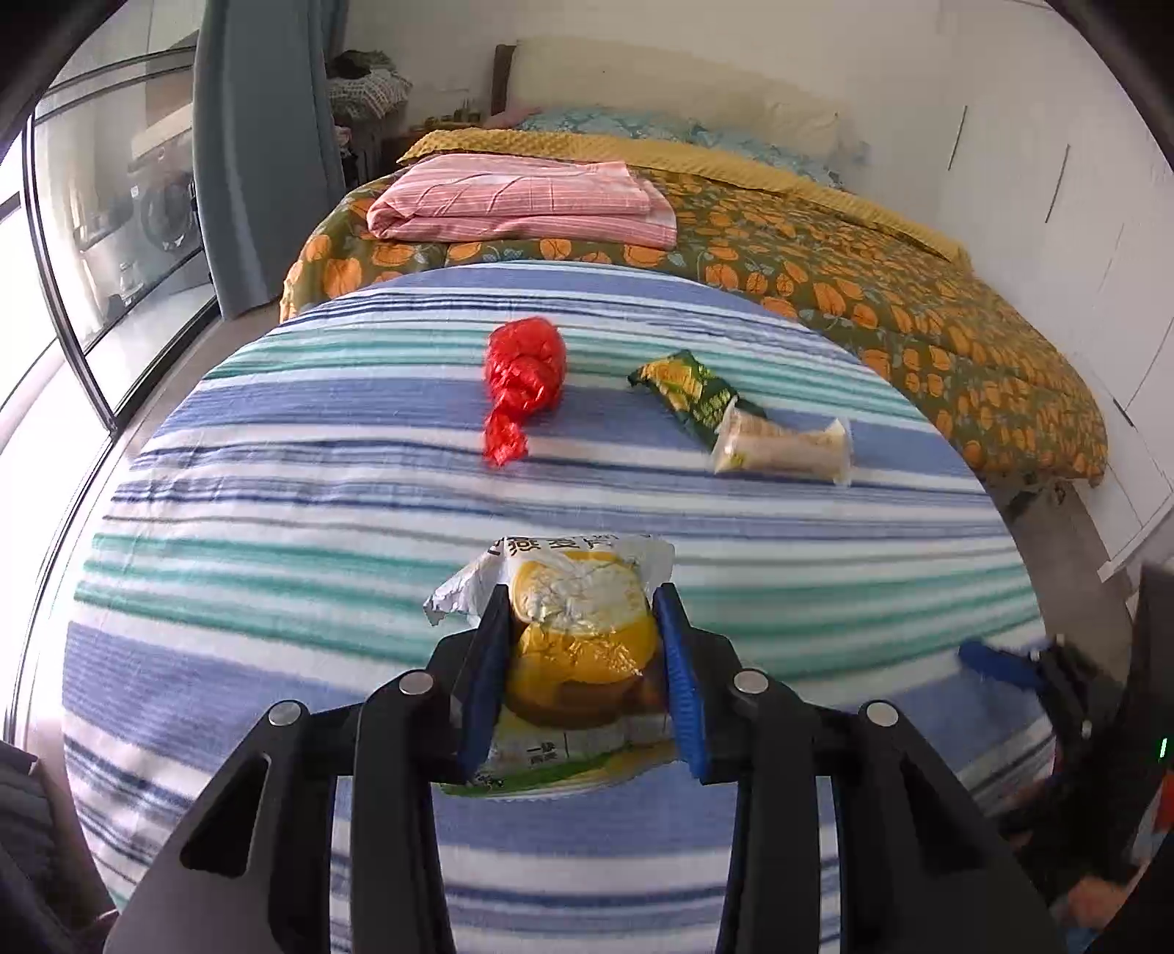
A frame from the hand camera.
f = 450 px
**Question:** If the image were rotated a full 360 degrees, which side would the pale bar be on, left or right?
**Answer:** right

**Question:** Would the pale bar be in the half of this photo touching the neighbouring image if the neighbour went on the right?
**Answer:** yes

